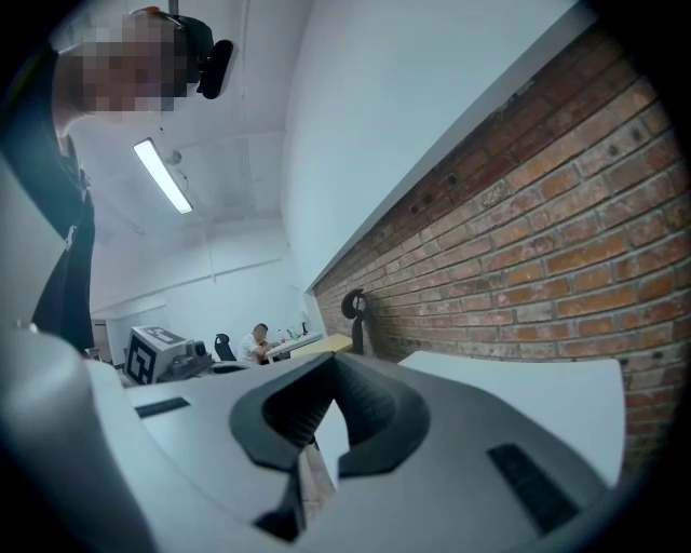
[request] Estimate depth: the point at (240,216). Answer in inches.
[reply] The depth is 99.8 in.
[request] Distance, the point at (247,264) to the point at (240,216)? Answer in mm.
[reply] ~906 mm
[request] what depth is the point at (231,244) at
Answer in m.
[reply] About 2.419 m from the camera.
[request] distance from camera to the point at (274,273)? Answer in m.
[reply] Around 2.543 m.
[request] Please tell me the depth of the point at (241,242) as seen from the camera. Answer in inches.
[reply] 97.8 in.
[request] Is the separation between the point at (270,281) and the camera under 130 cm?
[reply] No.
